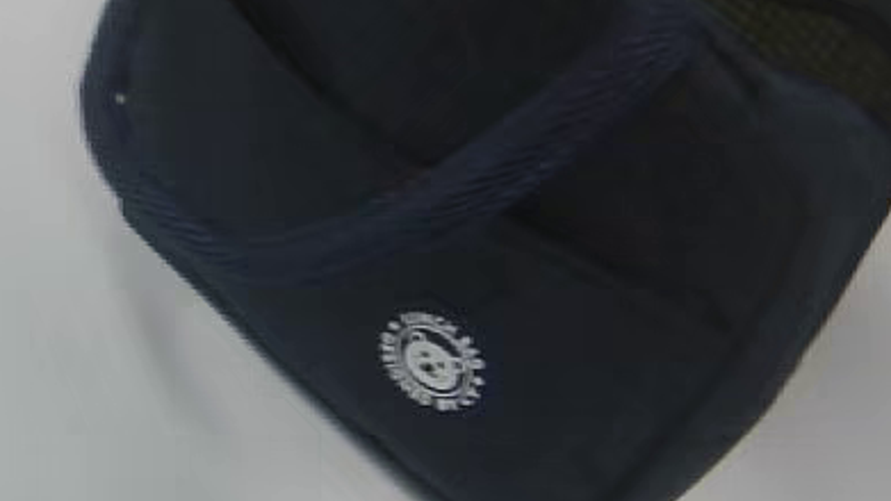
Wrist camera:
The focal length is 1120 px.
Set the gripper width for the small white round logo: how wide is it (mm)? Reply in plain English.
The small white round logo has a width of 32 millimetres.

